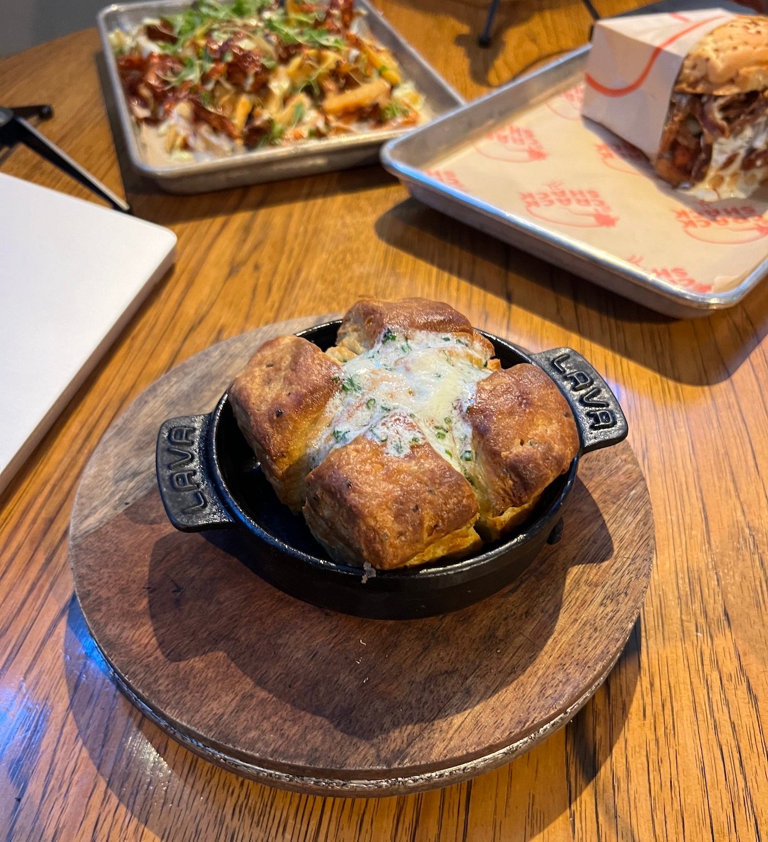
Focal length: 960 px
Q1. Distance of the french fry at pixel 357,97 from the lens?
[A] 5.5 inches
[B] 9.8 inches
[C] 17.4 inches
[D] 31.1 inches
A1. D

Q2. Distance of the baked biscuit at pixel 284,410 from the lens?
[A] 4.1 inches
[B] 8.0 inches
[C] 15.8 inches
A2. C

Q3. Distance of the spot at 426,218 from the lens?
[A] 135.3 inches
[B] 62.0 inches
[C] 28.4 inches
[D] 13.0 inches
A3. C

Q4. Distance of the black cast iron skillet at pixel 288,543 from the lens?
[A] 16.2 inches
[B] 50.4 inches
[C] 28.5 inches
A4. A

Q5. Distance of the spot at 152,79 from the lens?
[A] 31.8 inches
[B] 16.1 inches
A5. A

